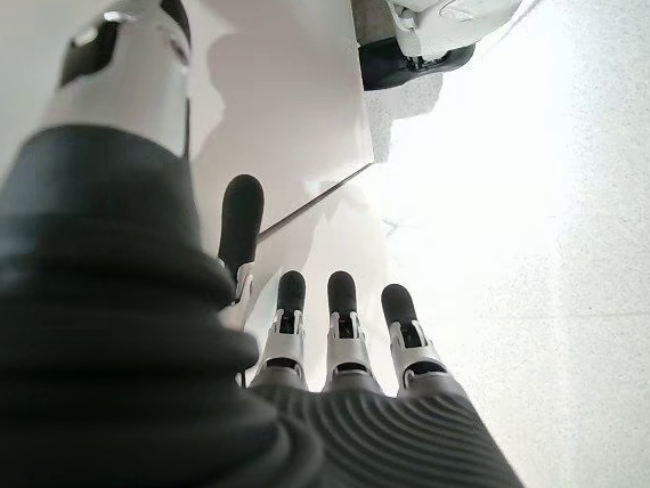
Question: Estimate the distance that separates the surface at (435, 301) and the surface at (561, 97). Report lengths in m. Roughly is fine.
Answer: 0.37 m.

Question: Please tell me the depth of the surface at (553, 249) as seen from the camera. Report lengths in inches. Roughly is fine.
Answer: 22 in.

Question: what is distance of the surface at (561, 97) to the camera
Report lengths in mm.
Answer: 515 mm.

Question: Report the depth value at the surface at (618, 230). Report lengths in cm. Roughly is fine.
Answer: 53 cm.

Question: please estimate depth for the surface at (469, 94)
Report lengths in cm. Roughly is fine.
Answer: 54 cm.

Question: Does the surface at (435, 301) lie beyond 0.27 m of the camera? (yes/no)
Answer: Yes.

